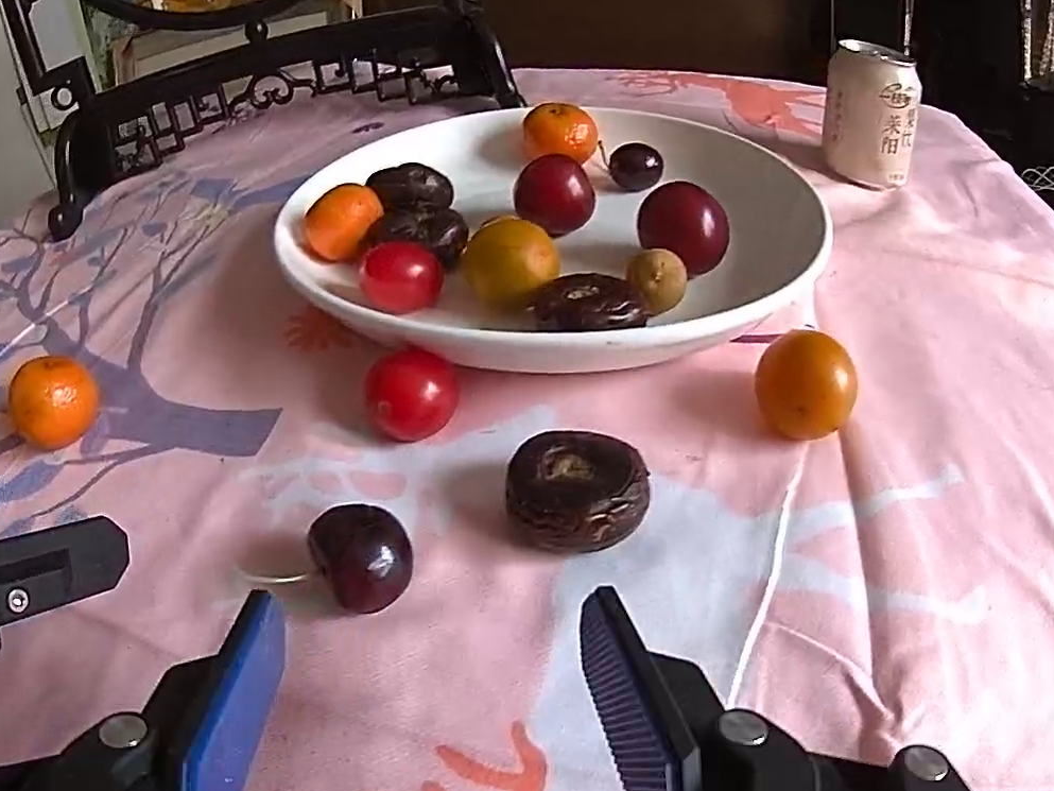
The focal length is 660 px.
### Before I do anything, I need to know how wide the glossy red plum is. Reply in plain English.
I'd say 3 cm.

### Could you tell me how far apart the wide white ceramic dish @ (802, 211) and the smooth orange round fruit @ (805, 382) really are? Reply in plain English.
About 12 cm.

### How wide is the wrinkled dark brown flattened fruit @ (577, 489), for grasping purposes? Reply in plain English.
My estimate is 4 cm.

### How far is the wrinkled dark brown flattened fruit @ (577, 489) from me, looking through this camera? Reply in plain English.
Estimated at 17 cm.

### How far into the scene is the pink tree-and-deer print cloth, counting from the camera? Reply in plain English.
Roughly 15 cm.

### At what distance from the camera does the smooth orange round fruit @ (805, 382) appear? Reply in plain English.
The depth is 18 cm.

